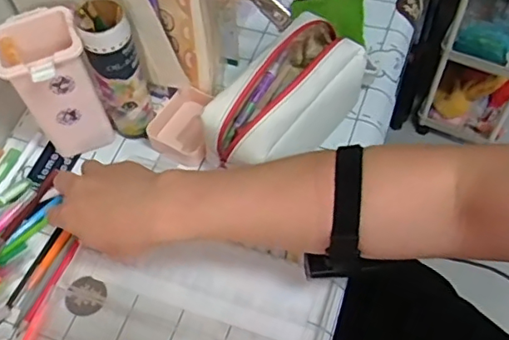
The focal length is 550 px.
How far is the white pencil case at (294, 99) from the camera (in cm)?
58.7
